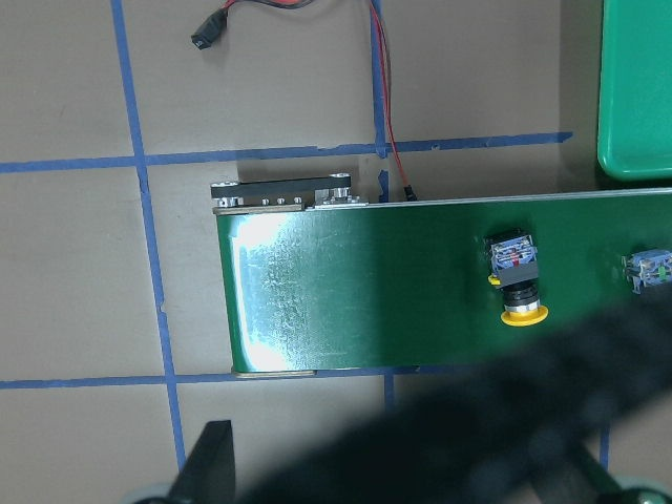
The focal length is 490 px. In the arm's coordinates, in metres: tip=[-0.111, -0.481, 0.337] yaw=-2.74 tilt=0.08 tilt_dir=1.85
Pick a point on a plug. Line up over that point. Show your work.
Plug: at (208, 32)
Where the gripper would land: (357, 259)
Error right in the image ~ -0.130 m
Error up in the image ~ 0.203 m
Image right, in the arm's axes = (cos(yaw), sin(yaw)) = (cos(-2.74), sin(-2.74)) = (-0.920, -0.391)
Image up, in the arm's axes = (-sin(yaw), cos(yaw)) = (0.391, -0.920)
Move = error right * image right + error up * image up = -0.130 * (-0.920, -0.391) + 0.203 * (0.391, -0.920) = (0.199, -0.136) m
Goal = tip + move = (-0.111, -0.481) + (0.199, -0.136) = (0.088, -0.617) m
Length of the move = sqrt(0.199**2 + (-0.136)**2) = 0.241 m
Lined up already (within 0.02 m)? 0.241 >= 0.02, so no
